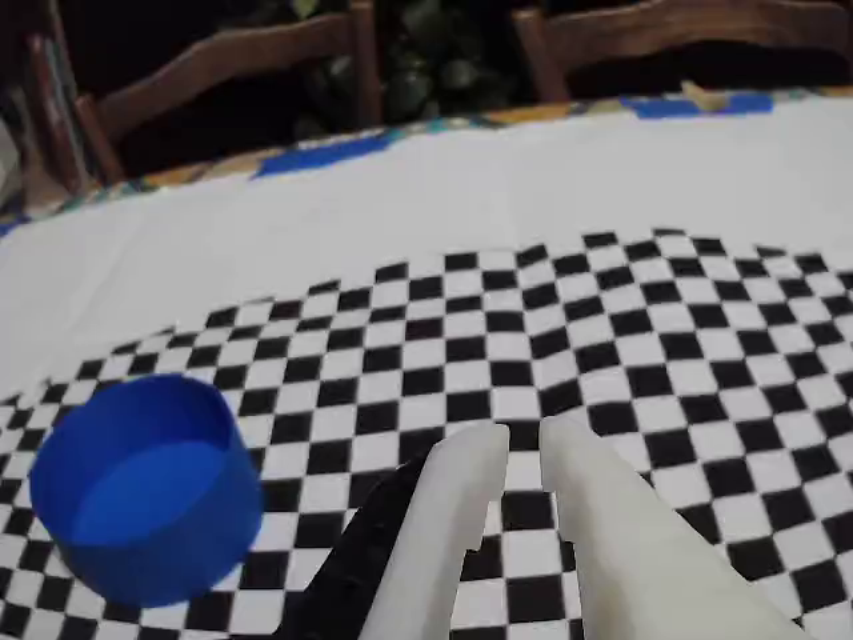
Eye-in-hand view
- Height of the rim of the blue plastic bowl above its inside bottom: 0.041 meters
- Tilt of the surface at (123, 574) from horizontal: 90°
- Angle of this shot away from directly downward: 55°
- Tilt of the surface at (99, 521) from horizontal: 4°
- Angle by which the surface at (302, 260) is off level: 0°
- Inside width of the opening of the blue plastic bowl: 0.101 meters
